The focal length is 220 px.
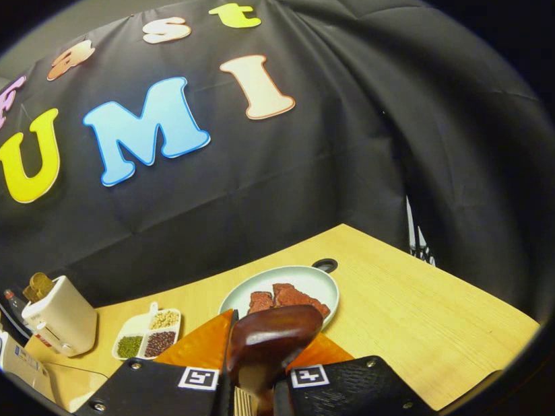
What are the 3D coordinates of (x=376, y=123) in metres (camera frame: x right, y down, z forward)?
(0.318, -0.303, 0.590)

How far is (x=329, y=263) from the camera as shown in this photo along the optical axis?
1.357 feet

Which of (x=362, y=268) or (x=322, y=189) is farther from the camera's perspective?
(x=322, y=189)

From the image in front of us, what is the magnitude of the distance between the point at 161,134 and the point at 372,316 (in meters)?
0.67

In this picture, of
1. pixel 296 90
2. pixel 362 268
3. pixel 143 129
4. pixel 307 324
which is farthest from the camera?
pixel 296 90

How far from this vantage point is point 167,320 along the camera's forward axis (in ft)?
1.06

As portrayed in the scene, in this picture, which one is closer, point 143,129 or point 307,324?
point 307,324

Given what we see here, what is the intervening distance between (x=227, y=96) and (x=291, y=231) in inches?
19.48

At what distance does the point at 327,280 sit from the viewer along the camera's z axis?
32.7cm

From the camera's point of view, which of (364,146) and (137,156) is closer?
(137,156)

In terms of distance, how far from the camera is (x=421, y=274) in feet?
0.96

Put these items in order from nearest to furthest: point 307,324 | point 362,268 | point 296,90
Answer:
point 307,324, point 362,268, point 296,90

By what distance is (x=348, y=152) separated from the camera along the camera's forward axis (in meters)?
0.62

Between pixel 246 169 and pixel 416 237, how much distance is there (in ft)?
2.11

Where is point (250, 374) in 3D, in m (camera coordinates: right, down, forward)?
(-0.008, 0.071, 0.059)

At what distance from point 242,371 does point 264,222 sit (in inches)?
21.77

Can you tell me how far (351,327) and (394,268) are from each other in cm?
15.1

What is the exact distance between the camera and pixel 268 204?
23.89 inches

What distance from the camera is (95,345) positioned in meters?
0.24

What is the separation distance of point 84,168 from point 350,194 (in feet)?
2.65

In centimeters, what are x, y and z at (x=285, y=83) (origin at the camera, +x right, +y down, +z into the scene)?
(3.8, -44.9, 58.8)

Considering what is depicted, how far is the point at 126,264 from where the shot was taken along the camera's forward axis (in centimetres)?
49.4

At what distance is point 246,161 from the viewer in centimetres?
58.3
